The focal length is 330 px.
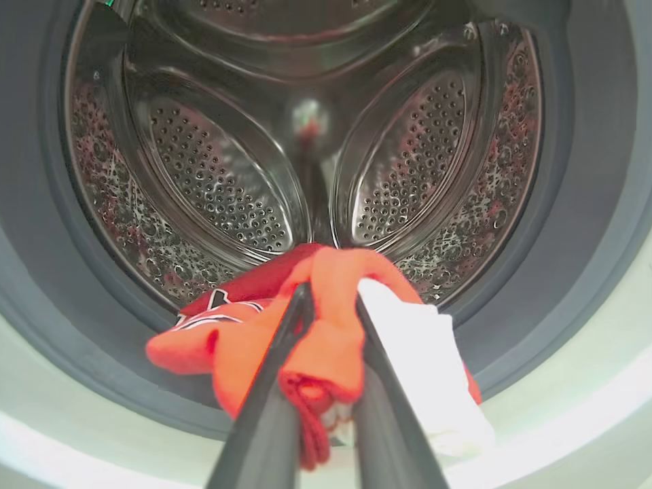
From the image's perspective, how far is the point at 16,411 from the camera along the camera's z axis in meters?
0.169

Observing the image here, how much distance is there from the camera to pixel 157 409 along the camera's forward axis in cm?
18.8

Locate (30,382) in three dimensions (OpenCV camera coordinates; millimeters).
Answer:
(-144, 67, 160)

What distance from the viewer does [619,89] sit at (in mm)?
114

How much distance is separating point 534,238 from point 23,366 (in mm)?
262

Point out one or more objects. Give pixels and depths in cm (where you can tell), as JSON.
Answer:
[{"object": "grey rubber seal", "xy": [5, 272], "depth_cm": 14.5}, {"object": "steel drum", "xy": [305, 135]}]

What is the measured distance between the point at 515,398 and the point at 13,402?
27.8 cm

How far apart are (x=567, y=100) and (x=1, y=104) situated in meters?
0.240

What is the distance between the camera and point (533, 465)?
8.50 inches

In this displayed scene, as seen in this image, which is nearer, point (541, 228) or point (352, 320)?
point (352, 320)

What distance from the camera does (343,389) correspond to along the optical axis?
6.6cm

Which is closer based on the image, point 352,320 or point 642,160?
point 352,320

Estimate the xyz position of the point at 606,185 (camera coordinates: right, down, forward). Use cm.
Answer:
(11.8, -2.5, 13.3)

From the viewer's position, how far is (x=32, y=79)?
0.147 metres

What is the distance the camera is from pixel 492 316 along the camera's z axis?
192mm

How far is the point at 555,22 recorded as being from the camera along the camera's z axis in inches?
4.89

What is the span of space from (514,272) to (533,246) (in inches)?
0.76

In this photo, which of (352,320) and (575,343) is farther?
(575,343)
